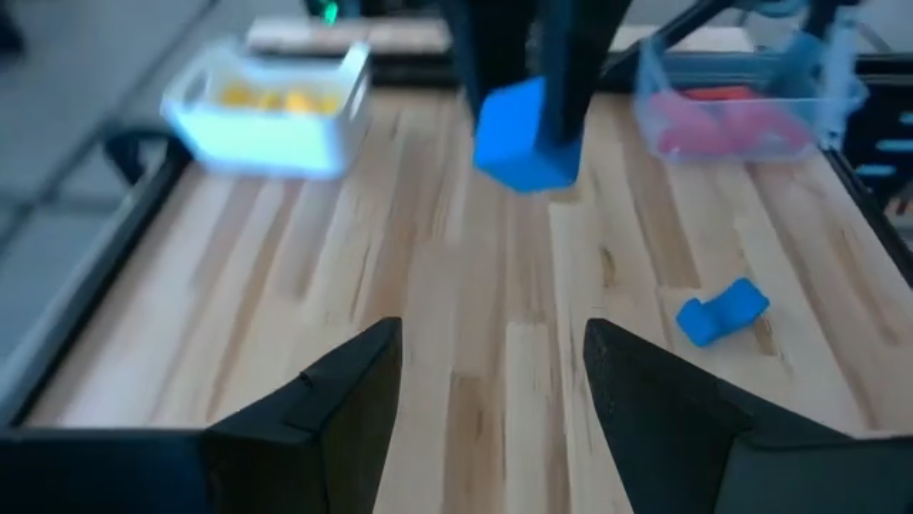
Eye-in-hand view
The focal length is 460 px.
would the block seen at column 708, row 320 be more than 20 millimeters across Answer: Yes
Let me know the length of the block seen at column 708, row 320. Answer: 67 millimeters
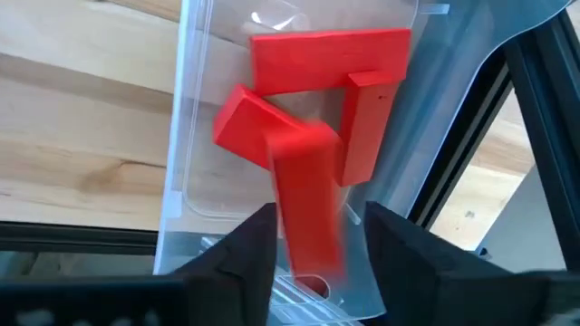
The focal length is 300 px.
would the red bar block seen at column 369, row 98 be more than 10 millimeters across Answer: Yes
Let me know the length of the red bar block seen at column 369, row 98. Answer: 72 millimeters
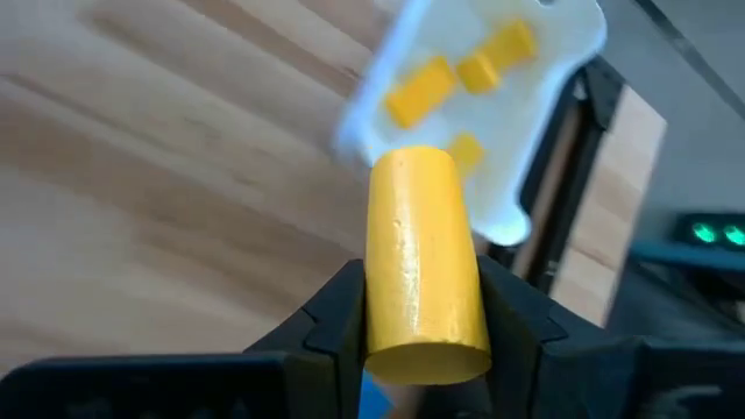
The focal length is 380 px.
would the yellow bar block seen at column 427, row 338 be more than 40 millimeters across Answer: No
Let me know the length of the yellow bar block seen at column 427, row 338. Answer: 65 millimeters
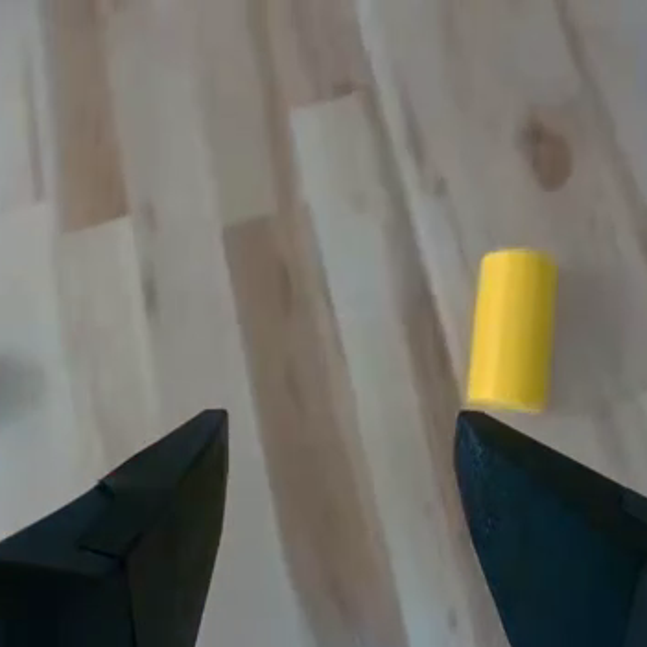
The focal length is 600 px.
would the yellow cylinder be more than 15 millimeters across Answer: Yes
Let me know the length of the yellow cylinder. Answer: 61 millimeters
